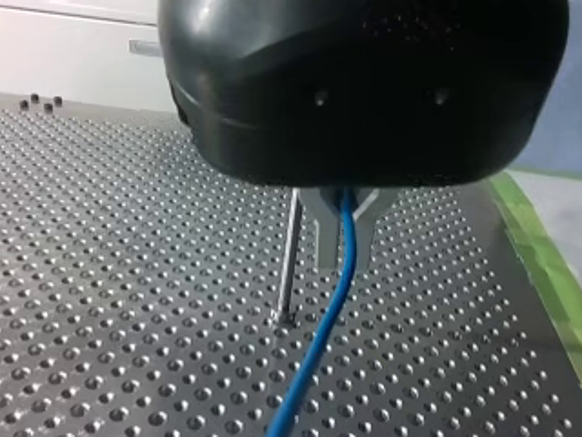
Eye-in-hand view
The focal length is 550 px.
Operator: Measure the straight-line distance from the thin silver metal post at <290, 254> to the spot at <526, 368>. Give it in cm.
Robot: 17.2 cm
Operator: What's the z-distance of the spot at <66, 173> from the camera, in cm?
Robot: 53.5 cm
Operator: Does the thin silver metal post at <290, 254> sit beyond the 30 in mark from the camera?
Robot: no
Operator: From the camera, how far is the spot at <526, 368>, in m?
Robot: 0.357 m
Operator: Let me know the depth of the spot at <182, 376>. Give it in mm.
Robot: 315 mm
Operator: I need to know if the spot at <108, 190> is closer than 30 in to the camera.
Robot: yes
